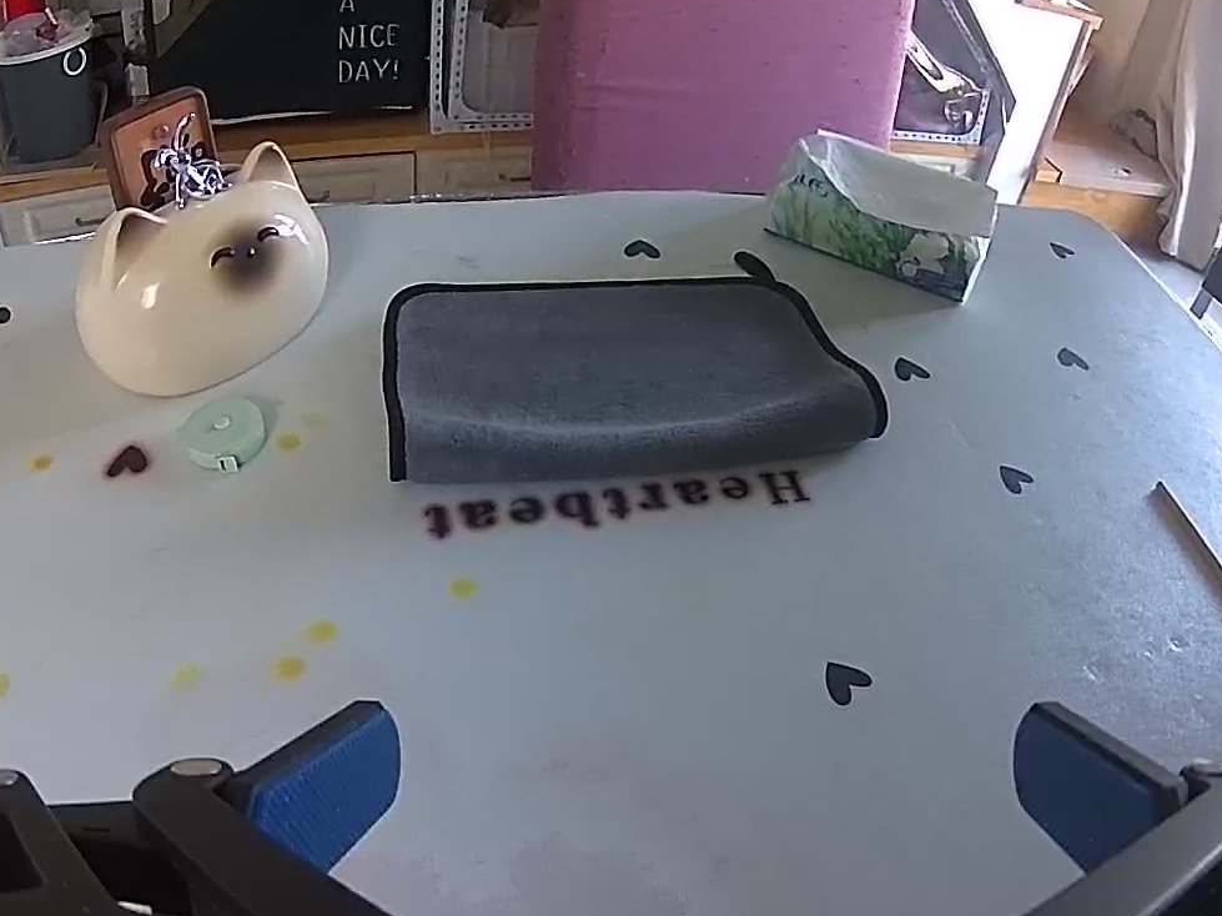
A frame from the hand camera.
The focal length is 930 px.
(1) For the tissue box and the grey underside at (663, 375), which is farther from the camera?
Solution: That would be the tissue box.
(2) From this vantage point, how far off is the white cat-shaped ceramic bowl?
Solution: Roughly 477 mm from the viewpoint.
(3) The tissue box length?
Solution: It comes to about 176 mm.
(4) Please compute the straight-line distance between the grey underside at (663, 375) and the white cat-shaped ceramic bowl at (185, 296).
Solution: About 302 mm apart.
